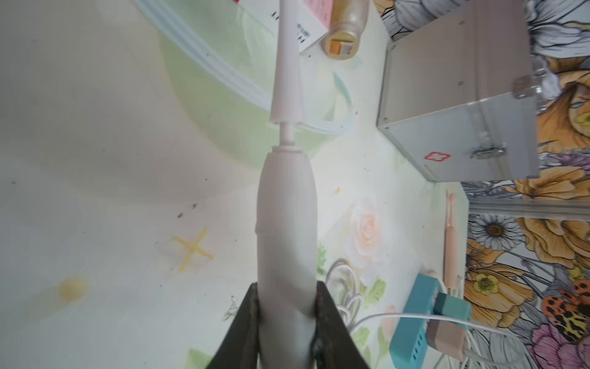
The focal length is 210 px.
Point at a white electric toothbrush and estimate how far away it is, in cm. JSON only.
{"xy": [296, 194], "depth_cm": 7.3}
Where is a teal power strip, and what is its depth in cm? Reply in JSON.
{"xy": [408, 346], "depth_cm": 32.0}
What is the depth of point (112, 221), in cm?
12.7
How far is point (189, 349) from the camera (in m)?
0.150
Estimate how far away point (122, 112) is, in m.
0.133
